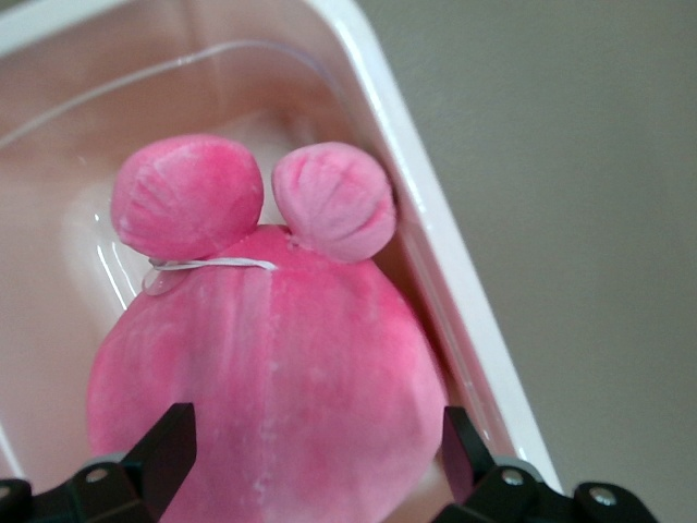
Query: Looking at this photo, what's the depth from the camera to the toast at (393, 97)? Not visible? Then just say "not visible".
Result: not visible
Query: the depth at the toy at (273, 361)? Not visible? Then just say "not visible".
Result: That's 173 millimetres.
